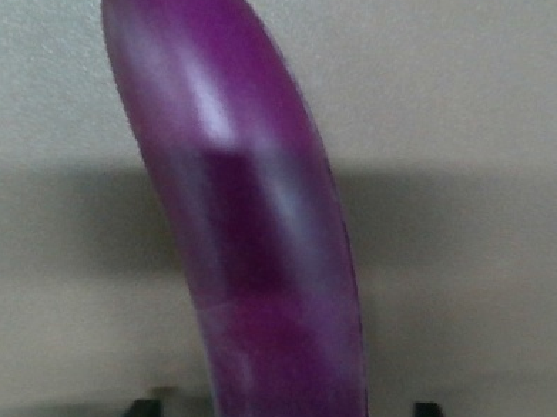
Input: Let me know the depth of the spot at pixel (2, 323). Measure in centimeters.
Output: ~15.3cm
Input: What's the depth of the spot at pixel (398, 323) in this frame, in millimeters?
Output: ~166mm
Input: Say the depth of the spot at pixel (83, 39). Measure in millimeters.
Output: ~143mm
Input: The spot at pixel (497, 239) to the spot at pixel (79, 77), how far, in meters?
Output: ~0.127m
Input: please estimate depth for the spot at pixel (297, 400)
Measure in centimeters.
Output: ~12.6cm
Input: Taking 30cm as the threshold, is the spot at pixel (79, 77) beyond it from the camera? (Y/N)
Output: N
